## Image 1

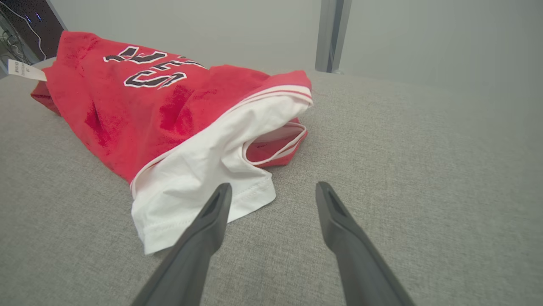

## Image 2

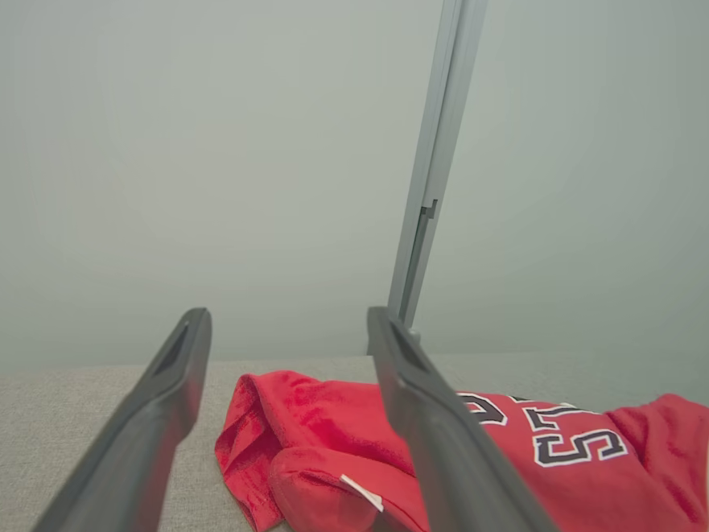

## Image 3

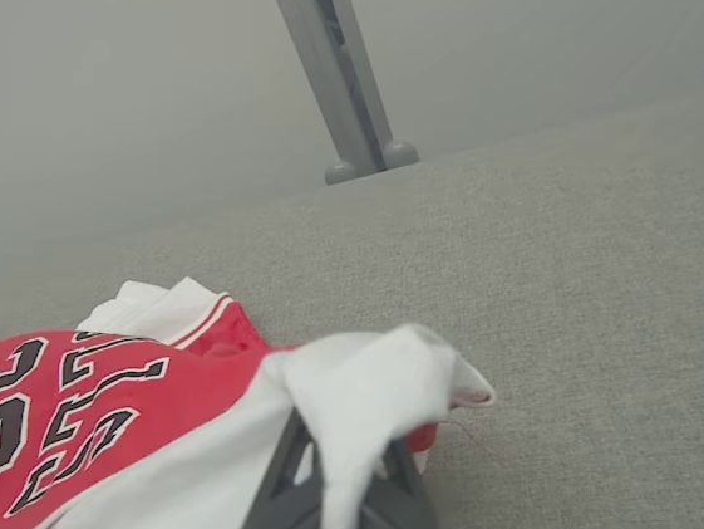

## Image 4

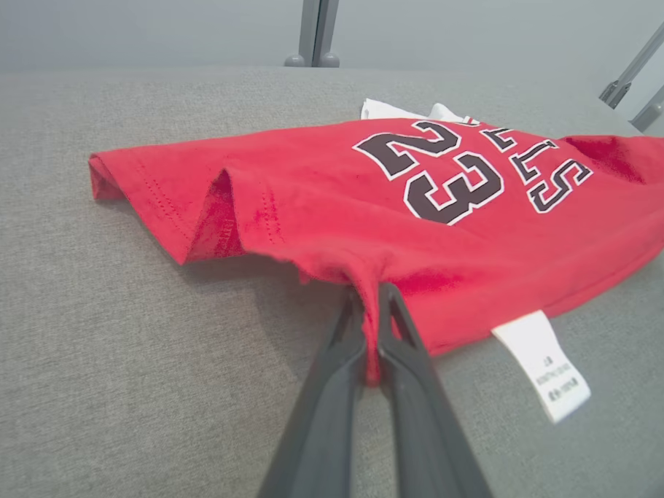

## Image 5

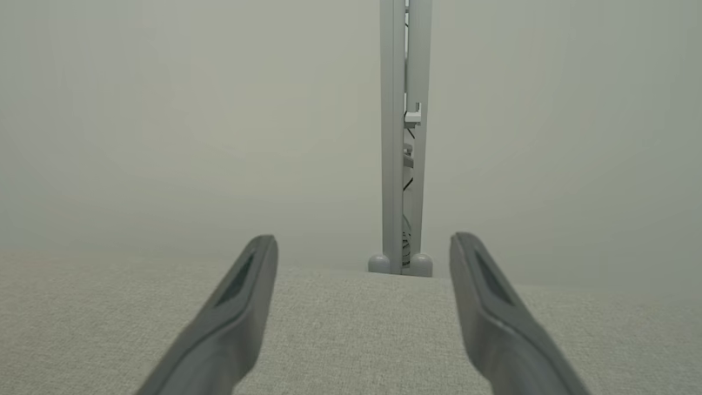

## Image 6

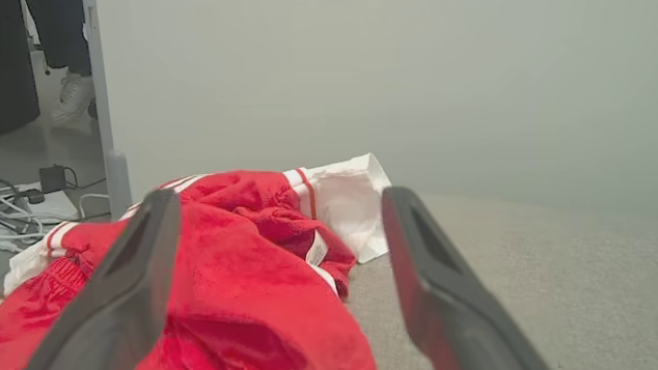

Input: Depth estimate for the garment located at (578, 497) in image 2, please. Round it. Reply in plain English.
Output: 27 cm, roughly.
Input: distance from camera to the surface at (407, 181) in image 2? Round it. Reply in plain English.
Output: Estimated at 69 cm.
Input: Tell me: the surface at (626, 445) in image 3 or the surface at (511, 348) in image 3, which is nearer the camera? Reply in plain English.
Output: the surface at (626, 445) in image 3
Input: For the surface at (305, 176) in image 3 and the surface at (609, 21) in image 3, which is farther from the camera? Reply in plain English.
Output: The surface at (305, 176) in image 3, I'd say.
